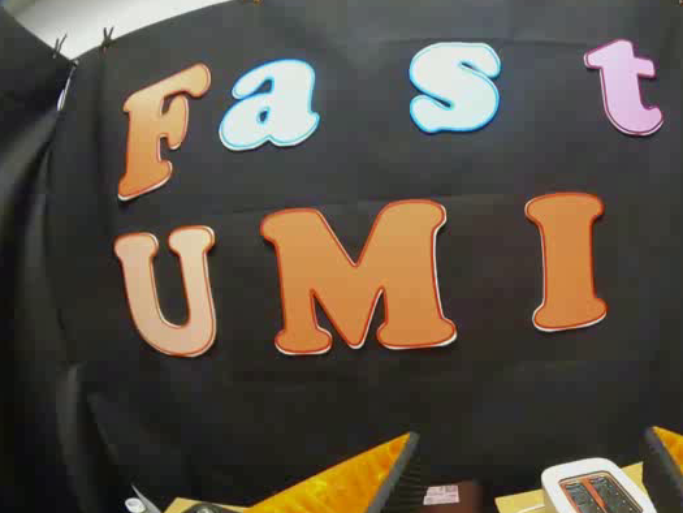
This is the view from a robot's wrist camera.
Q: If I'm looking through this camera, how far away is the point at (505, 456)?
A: 28.3 in.
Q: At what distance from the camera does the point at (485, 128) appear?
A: 30.0 in.
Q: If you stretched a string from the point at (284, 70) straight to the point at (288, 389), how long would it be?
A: 28.9 in.
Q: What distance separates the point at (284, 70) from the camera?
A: 33.5 in.
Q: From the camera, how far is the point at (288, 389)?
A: 31.8 in.
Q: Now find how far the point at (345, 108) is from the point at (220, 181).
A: 11.8 in.
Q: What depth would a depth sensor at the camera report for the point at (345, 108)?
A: 32.1 in.
